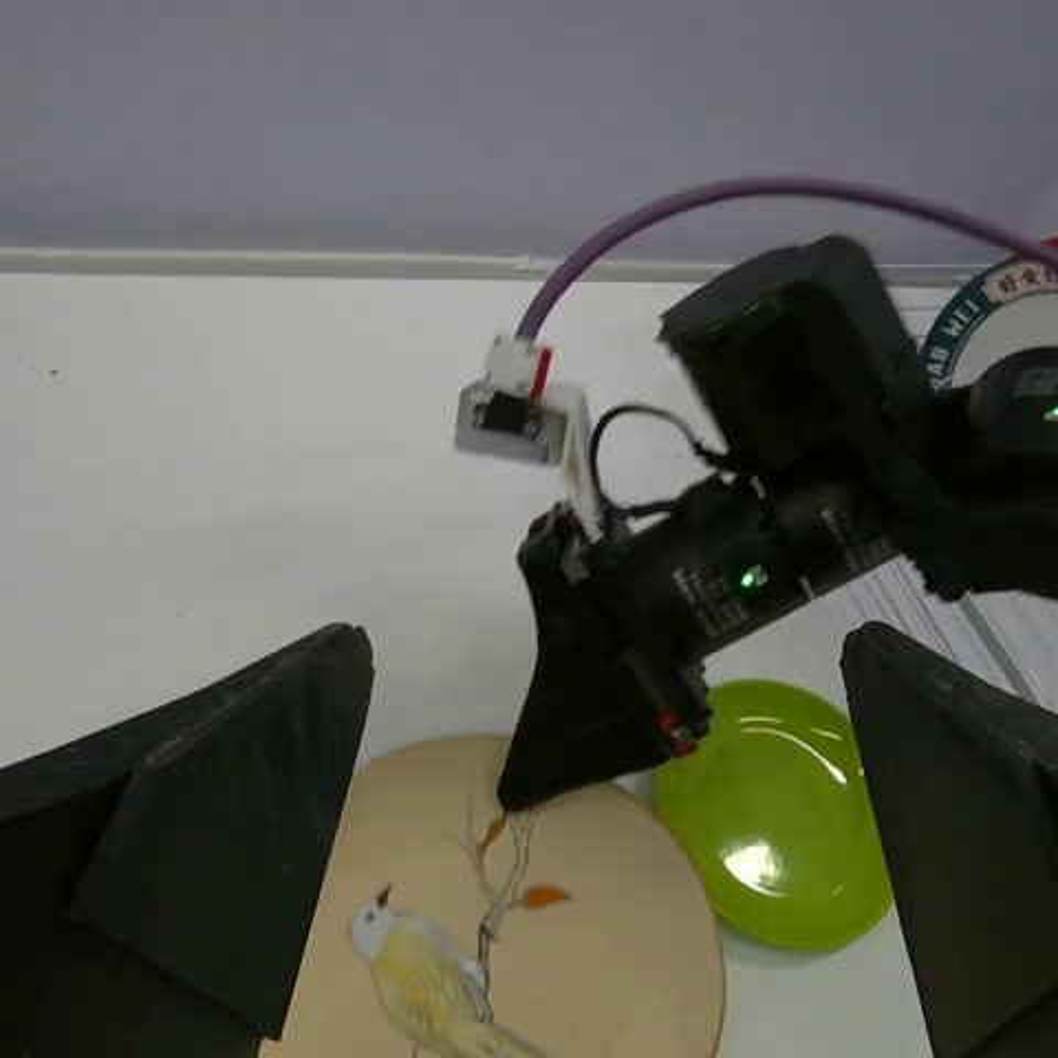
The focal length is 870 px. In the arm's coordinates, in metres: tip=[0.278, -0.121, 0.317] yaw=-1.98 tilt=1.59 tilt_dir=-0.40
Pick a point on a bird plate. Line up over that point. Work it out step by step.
Bird plate: at (426, 948)
Where the gripper would land: (418, 1005)
Error right in the picture ≈ 0.000 m
Error up in the picture ≈ 0.022 m
Picture right, in the arm's axes = (cos(yaw), sin(yaw)) = (cos(-1.98), sin(-1.98)) = (-0.398, -0.917)
Picture up, in the arm's axes = (-sin(yaw), cos(yaw)) = (0.917, -0.398)
Move = error right × picture right + error up × picture up = 0.000 × (-0.398, -0.917) + 0.022 × (0.917, -0.398) = (0.020, -0.009) m
New position = tip + move = (0.278, -0.121) + (0.020, -0.009) = (0.298, -0.130) m
Distance to move = √(0.020² + (-0.009)²) = 0.022 m
Lined up before moving (within 0.02 m)? 0.022 ≥ 0.02, so no
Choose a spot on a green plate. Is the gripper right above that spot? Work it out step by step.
Green plate: at (763, 805)
Where the gripper would land: (418, 1005)
Error right in the picture ≈ 0.176 m
Error up in the picture ≈ 0.118 m
Picture right, in the arm's axes = (cos(yaw), sin(yaw)) = (cos(-1.98), sin(-1.98)) = (-0.398, -0.917)
Picture up, in the arm's axes = (-sin(yaw), cos(yaw)) = (0.917, -0.398)
Move = error right × picture right + error up × picture up = 0.176 × (-0.398, -0.917) + 0.118 × (0.917, -0.398) = (0.038, -0.208) m
New position = tip + move = (0.278, -0.121) + (0.038, -0.208) = (0.316, -0.329) m
Distance to move = √(0.038² + (-0.208)²) = 0.211 m
Lined up (within 0.02 m)? 0.211 ≥ 0.02, so no
